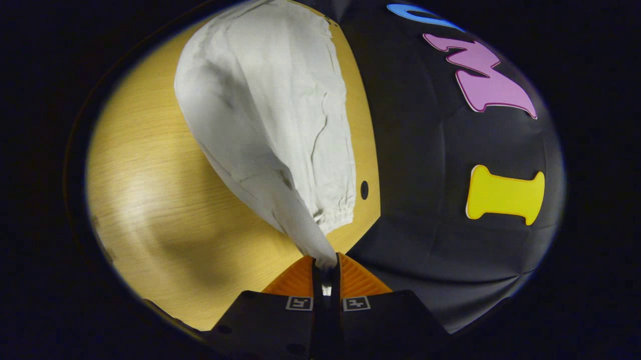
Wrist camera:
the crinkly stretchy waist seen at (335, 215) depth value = 0.286m.
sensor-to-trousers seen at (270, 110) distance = 0.183m.
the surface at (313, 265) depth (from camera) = 0.103m.
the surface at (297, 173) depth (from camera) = 0.220m.
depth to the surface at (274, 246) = 0.198m.
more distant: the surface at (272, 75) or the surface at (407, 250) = The surface at (407, 250).
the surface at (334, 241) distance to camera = 0.313m.
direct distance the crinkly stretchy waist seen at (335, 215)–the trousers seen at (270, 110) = 0.223m.
